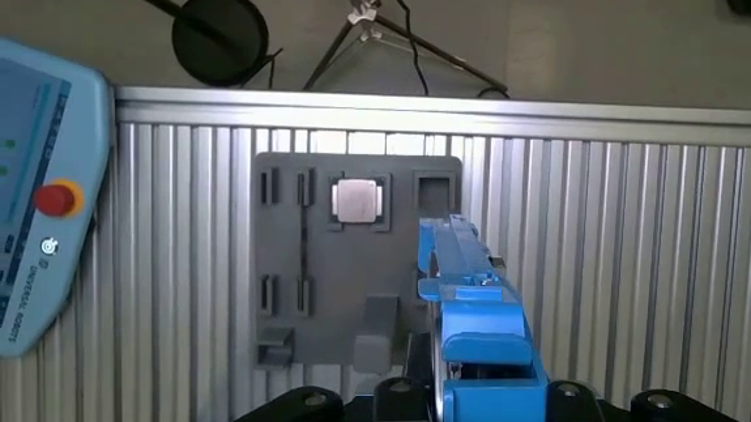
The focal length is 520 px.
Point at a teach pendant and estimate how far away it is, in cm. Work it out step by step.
Location: (39, 196)
Endpoints: (57, 58), (57, 316)
Size in the image = 316 - 58 = 258 px
True size: about 24.5 cm
Distance from the camera = focal length * true size / size in the image = 520 * 24.5 / 258 = 49.4 cm
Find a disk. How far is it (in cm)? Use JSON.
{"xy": [473, 301], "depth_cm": 12.3}
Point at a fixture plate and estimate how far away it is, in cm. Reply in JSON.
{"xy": [345, 271], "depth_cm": 51.6}
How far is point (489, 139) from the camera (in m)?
0.521
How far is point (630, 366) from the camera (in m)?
0.538
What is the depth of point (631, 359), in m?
0.537
